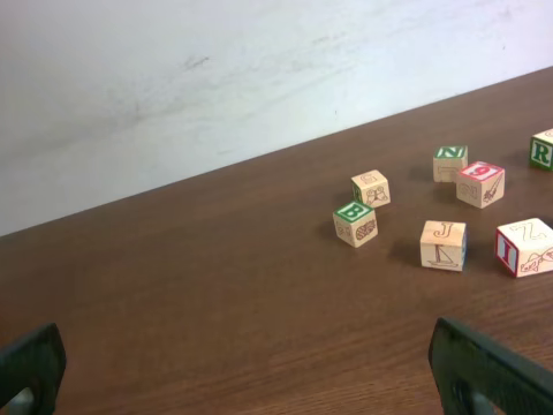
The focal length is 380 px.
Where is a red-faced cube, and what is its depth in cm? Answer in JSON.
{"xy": [480, 178], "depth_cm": 35.0}
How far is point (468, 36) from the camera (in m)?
0.554
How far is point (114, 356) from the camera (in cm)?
34.2
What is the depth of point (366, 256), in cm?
35.4
